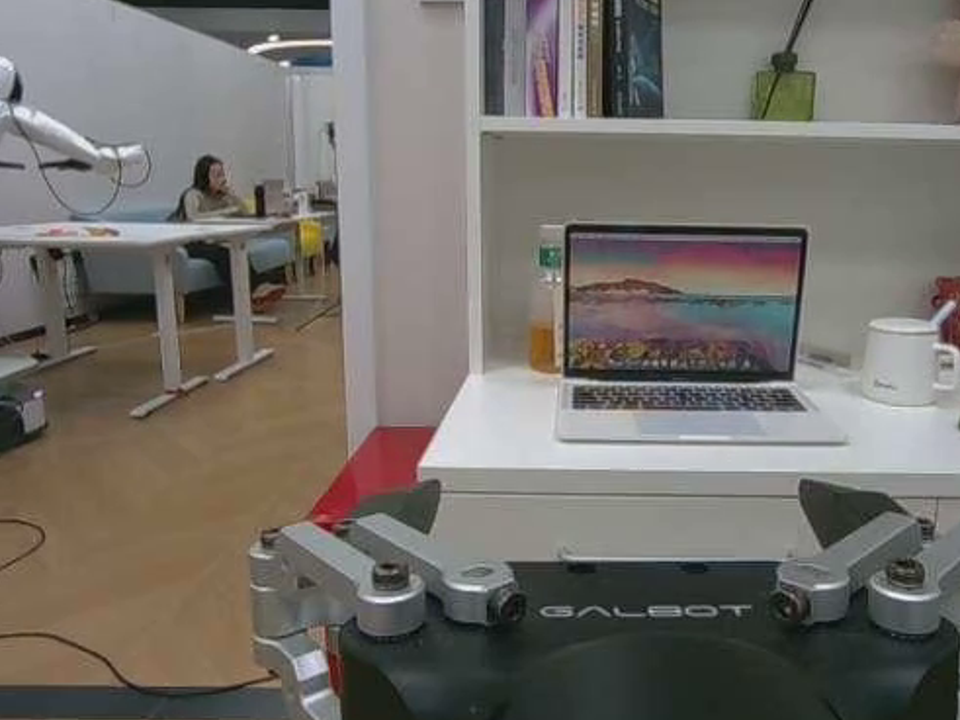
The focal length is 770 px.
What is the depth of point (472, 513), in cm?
72.6
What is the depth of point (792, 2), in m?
1.183
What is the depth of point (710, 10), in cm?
118.3
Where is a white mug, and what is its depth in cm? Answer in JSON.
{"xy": [912, 366], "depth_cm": 92.0}
